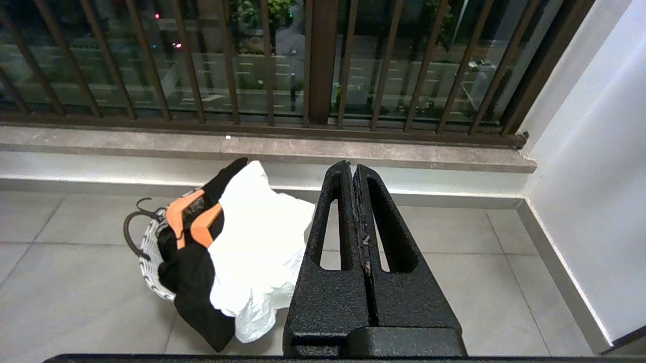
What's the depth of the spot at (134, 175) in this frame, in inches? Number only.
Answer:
50.7
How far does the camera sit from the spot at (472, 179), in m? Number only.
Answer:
1.308
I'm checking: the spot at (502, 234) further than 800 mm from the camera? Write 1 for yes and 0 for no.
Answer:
1
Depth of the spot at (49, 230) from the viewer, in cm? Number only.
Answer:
122.1
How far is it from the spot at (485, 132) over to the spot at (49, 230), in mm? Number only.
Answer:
1695
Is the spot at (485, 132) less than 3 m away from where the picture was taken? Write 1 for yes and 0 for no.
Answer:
1
